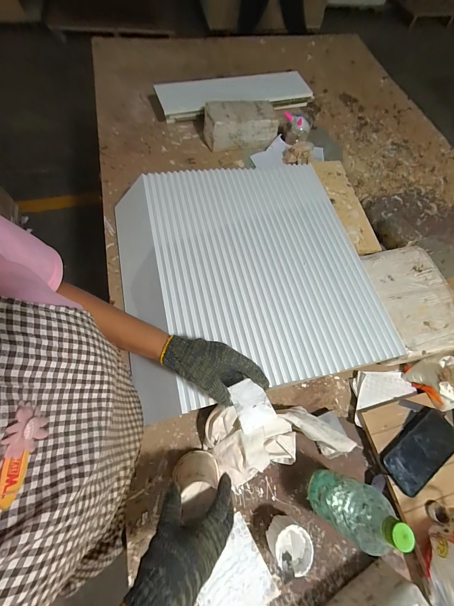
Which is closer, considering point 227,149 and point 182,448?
point 182,448

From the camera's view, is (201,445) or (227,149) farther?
(227,149)

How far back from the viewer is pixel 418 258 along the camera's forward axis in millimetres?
635

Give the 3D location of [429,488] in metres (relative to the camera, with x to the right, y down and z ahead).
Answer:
(0.389, 0.355, 0.498)

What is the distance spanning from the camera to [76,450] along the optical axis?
8.99 inches

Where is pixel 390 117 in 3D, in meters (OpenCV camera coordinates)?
(0.626, -0.707, 0.992)

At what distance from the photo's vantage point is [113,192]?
0.740 meters

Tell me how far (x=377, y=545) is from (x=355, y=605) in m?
0.149

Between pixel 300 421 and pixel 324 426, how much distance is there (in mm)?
63

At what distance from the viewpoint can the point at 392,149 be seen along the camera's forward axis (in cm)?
93.6

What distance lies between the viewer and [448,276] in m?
0.734

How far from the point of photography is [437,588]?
1.416ft

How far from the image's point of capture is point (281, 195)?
645mm

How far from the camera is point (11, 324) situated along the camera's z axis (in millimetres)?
206

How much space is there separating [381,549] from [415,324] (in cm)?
41.0

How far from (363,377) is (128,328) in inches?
20.47

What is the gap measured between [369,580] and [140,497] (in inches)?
16.15

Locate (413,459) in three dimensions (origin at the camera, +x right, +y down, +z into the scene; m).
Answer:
(0.363, 0.304, 0.505)

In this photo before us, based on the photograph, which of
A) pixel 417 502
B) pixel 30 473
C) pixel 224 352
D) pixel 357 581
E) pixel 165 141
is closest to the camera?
pixel 30 473

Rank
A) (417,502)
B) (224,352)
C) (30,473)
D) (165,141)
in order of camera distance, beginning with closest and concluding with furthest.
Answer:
(30,473)
(224,352)
(417,502)
(165,141)

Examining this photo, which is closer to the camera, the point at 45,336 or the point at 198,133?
the point at 45,336

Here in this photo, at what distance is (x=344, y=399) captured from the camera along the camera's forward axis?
58.3cm

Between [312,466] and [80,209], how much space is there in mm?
1656
